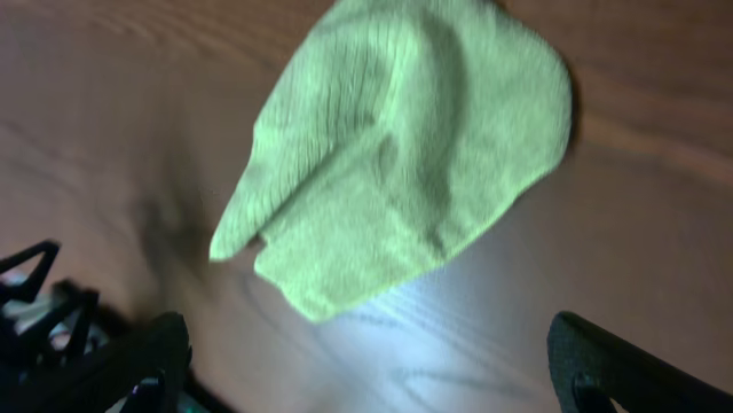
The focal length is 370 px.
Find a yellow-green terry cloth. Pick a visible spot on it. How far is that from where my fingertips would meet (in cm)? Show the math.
Where the fingertips would meet: at (362, 341), depth ≈ 9.5 cm
Yellow-green terry cloth: at (414, 124), depth ≈ 26.0 cm
Forward = object depth − fingertip depth = 26.0 − 9.5 = 16.5 cm
Right of the fingertips ≈ 3.6 cm
Down from the fingertips ≈ -9.1 cm
Straight-line distance = √(forward² + right² + down²) = √(16.5² + 3.6² + (-9.1)²) = 19.2 cm
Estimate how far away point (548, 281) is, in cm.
25.9
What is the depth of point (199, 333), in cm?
44.4
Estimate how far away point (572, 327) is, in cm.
8.5
